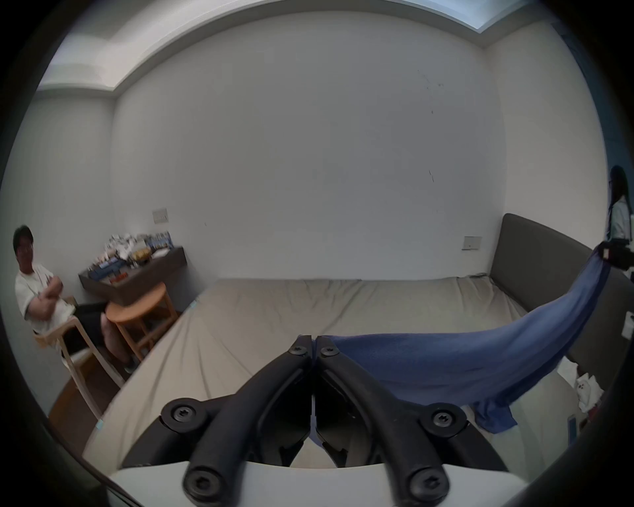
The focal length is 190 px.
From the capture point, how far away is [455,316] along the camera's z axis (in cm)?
74.2

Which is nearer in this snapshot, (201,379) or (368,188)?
(201,379)

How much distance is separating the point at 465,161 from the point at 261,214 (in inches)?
49.73

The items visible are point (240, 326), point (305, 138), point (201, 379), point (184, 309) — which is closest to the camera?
point (201, 379)

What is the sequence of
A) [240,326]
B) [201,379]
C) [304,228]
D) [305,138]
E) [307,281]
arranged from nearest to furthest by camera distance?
[201,379] < [240,326] < [305,138] < [304,228] < [307,281]

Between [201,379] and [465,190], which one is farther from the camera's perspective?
[465,190]

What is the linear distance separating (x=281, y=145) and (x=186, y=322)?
1033 mm

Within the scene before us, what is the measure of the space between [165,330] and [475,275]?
2125 millimetres

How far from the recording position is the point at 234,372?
1.769ft

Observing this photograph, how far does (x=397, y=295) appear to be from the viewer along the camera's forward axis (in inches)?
37.67

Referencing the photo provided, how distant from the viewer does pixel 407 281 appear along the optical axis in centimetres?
108.7

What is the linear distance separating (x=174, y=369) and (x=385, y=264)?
1.18 m

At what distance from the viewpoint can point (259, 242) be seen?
3.541 ft

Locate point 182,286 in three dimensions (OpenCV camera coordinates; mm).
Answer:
(-1108, 264, 1270)

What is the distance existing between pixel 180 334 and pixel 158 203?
0.96 metres

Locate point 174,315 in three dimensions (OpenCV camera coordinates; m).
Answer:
(-0.886, 0.380, 0.908)

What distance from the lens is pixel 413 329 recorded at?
0.71m

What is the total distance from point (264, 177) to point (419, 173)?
2.785 feet

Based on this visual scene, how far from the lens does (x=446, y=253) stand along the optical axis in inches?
40.35

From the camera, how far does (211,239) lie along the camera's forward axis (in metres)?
1.09

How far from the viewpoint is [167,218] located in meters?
1.05

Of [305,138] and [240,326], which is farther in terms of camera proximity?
[305,138]

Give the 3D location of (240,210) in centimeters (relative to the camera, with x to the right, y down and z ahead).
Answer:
(-44.5, -25.4, 101.3)
